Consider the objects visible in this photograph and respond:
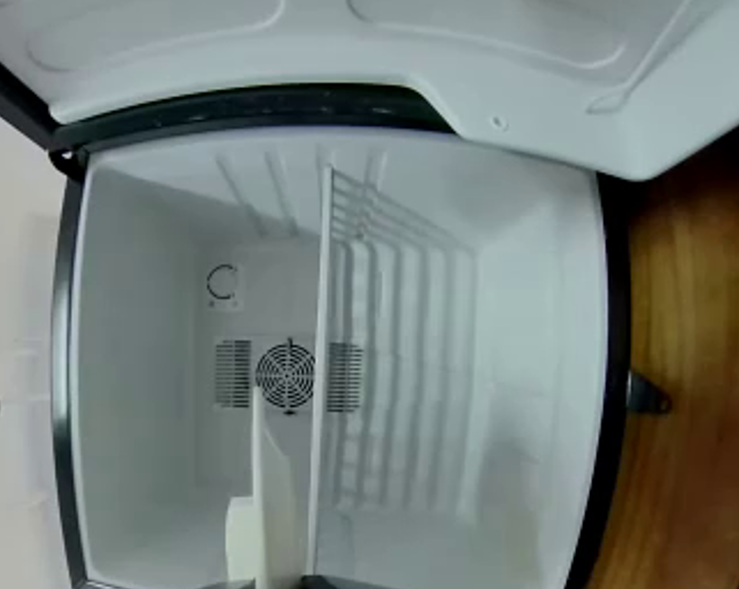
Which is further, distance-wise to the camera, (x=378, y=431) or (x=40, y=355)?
(x=40, y=355)

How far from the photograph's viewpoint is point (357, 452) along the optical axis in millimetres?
418

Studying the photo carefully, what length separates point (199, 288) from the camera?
44.9cm

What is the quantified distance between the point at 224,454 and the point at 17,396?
3820mm

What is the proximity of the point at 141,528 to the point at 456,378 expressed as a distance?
42.6 centimetres

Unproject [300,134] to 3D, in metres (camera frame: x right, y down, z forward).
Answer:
(-0.050, -0.130, 0.282)

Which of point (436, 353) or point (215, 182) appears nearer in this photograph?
point (215, 182)

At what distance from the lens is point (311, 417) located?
1.372ft

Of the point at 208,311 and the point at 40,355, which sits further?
the point at 40,355

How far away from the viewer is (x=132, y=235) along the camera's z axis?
1.041 ft

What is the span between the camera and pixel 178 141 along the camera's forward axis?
27.0 centimetres

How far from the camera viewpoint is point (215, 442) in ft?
1.316

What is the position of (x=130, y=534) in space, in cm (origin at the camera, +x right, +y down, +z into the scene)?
(-24.1, 23.7, 24.1)

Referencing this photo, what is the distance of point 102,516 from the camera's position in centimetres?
21.3

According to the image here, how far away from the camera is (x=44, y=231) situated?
2942mm

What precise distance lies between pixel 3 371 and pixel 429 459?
3.963 meters

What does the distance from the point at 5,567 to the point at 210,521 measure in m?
4.045
